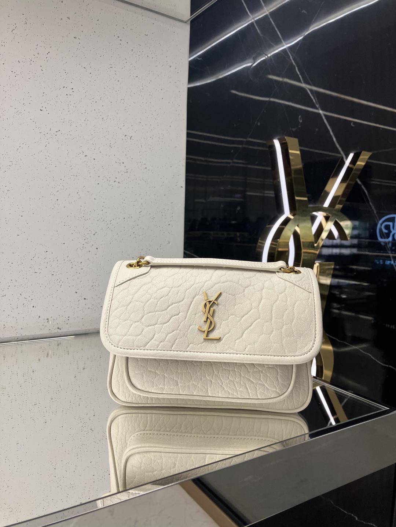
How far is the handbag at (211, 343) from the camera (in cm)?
59.7
